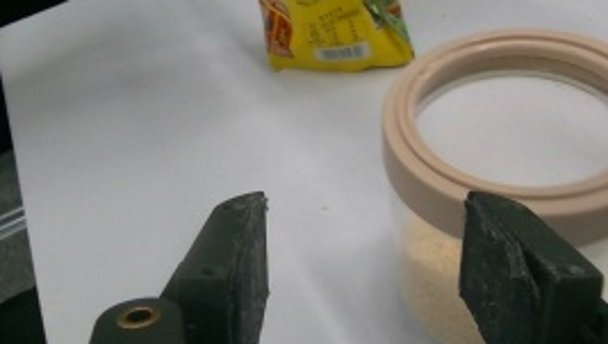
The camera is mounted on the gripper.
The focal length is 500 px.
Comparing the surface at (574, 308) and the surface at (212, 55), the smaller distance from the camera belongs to the surface at (574, 308).
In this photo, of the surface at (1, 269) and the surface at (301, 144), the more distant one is the surface at (1, 269).
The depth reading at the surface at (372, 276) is 214 mm.
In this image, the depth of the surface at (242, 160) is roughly 284 mm.
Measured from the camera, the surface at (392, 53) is 309 mm away.
